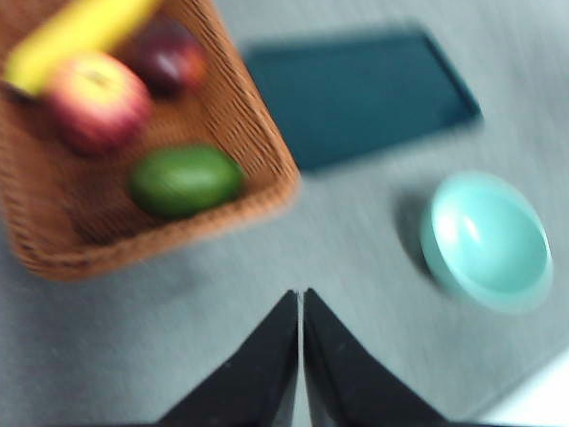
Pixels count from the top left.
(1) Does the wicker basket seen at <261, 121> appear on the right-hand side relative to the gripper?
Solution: No
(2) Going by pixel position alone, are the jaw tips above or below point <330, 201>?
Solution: Below
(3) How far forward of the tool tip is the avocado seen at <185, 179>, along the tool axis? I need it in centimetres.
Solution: 19.8 centimetres
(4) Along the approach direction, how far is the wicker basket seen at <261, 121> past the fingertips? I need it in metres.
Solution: 0.255 metres
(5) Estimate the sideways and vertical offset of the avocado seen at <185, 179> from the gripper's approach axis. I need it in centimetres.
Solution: 8.6 centimetres left, then 2.8 centimetres down
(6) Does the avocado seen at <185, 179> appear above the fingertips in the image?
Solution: Yes
